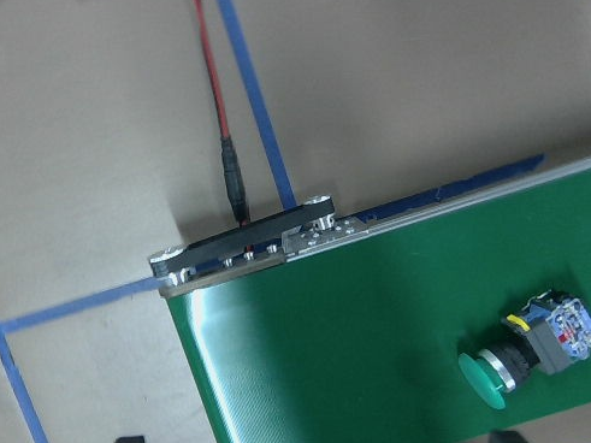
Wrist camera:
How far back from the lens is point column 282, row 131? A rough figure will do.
40 cm

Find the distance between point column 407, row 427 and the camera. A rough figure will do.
36 cm

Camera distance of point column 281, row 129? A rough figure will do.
40 cm

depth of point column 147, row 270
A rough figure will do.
41 cm

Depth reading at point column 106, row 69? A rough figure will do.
38 cm

